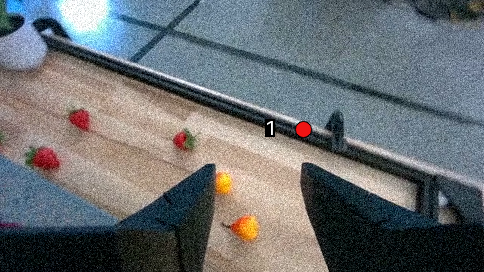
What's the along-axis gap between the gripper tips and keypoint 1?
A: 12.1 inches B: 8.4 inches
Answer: A
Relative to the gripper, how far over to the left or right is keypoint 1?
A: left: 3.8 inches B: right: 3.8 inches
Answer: B
